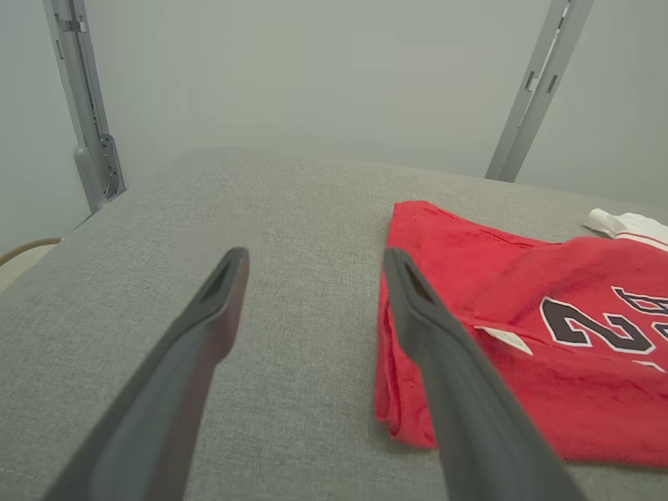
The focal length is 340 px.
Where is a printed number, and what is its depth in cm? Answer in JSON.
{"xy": [570, 324], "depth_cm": 25.7}
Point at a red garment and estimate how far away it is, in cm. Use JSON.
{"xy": [619, 401], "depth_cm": 20.7}
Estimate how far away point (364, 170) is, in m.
0.483
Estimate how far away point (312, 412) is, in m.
0.203
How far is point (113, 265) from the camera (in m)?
0.288
